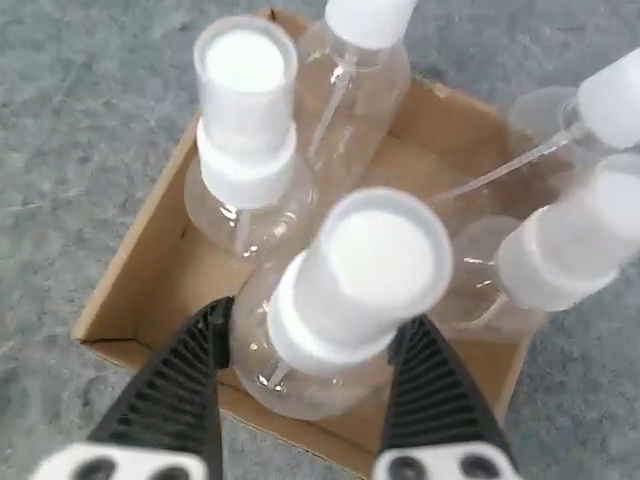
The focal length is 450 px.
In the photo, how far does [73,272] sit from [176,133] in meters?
0.085

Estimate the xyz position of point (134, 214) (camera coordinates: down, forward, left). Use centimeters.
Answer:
(-1.3, 22.6, 9.7)

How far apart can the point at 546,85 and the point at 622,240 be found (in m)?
0.197

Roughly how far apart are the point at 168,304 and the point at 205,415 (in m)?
0.142

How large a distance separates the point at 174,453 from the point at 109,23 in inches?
9.85

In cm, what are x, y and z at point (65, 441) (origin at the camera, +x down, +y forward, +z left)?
(8.9, 20.1, 11.7)

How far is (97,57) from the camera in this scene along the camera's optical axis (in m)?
0.242

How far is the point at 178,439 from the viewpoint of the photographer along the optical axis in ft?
0.268

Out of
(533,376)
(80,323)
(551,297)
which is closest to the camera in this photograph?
(551,297)

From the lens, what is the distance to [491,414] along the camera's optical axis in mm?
89

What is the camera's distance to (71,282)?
21.6cm

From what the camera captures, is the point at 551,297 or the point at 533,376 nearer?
the point at 551,297

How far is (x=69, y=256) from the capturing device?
0.718ft

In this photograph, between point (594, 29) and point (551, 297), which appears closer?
point (551, 297)

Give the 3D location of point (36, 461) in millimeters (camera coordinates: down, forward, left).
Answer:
(98, 198, 129)

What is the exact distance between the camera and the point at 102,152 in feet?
0.761

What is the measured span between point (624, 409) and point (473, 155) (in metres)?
0.146

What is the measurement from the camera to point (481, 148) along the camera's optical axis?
224 mm

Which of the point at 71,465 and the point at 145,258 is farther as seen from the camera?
the point at 145,258

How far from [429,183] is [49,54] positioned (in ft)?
0.705

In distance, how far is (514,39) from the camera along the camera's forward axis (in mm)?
262

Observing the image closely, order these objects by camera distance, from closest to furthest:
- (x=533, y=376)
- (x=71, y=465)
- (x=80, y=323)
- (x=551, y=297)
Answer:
(x=71, y=465), (x=551, y=297), (x=80, y=323), (x=533, y=376)

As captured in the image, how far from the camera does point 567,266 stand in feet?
0.352
